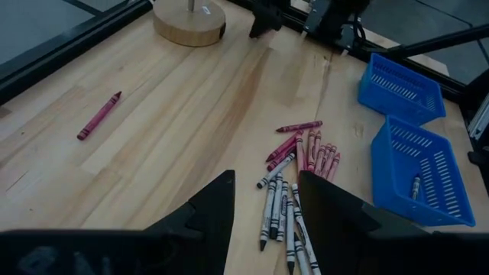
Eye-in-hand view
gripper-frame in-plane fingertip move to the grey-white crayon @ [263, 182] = 0.013 metres right, then 0.110 metres down.
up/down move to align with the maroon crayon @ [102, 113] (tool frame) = 0.025 metres down.
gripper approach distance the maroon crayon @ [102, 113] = 0.228 metres.
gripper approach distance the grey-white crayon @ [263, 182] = 0.195 metres.
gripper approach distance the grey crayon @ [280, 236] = 0.140 metres.
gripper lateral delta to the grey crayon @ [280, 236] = 0.031 metres right.
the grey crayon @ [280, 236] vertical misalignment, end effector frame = 0.153 metres down.
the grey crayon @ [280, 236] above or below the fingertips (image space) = Below.
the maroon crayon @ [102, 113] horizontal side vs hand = Left.
